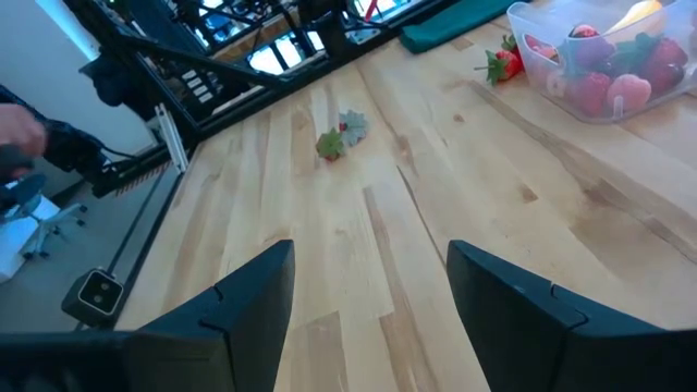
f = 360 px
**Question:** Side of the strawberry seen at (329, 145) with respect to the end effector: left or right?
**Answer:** For the strawberry seen at (329, 145), it's left.

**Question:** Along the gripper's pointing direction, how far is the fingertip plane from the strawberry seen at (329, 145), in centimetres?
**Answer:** Roughly 33.2 cm.

